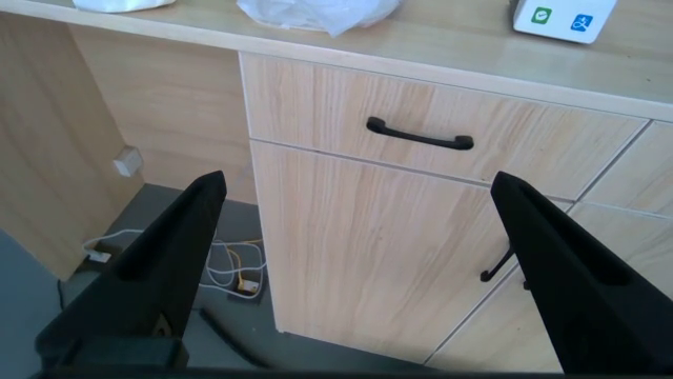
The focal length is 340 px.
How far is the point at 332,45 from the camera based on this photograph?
1.160 feet

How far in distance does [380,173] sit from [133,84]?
91.4cm

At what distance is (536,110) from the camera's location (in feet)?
1.157

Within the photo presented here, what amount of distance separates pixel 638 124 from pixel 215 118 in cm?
99.1

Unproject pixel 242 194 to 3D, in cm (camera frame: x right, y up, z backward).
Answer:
(-36.0, -0.1, -130.2)

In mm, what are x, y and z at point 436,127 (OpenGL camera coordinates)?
(111, 74, -392)

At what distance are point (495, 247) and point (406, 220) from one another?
14.2cm

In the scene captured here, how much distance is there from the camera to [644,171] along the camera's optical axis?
38.0 cm

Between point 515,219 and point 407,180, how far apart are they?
1.143ft

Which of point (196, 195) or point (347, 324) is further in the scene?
point (347, 324)

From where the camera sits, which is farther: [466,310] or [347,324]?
[347,324]

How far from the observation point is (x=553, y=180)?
1.355 ft

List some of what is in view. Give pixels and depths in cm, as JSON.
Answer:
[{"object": "drawers", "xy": [422, 116], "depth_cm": 38.4}]

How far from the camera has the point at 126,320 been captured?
0.070 meters

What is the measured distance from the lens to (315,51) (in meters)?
0.353

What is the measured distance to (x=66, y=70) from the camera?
0.942 meters

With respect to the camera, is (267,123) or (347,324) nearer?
(267,123)

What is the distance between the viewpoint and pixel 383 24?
1.292 feet
